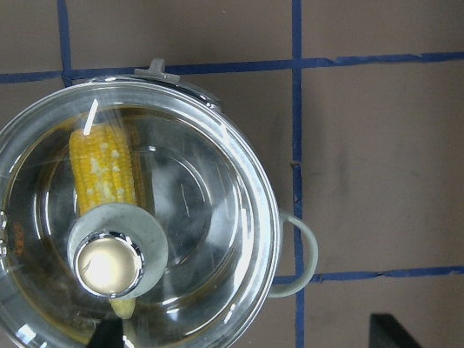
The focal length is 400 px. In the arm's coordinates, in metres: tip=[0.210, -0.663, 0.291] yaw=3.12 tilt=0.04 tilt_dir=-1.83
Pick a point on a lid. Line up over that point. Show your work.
Lid: pixel (195, 222)
Going straight down, the gripper lands at: (224, 220)
Gap right in the image ≈ -0.029 m
Gap up in the image ≈ -0.003 m
Image right, in the arm's axes = (cos(yaw), sin(yaw)) = (cos(3.12), sin(3.12)) = (-1.000, 0.022)
Image up, in the arm's axes = (-sin(yaw), cos(yaw)) = (-0.022, -1.000)
Move = gap right × image right + gap up × image up = -0.029 × (-1.000, 0.022) + (-0.003) × (-0.022, -1.000) = (0.029, 0.002) m
New position = tip + move = (0.210, -0.663) + (0.029, 0.002) = (0.239, -0.661) m
Distance to move = √(0.029² + 0.002²) = 0.029 m
Lined up to begin with (within 0.02 m)? 0.029 ≥ 0.02, so no
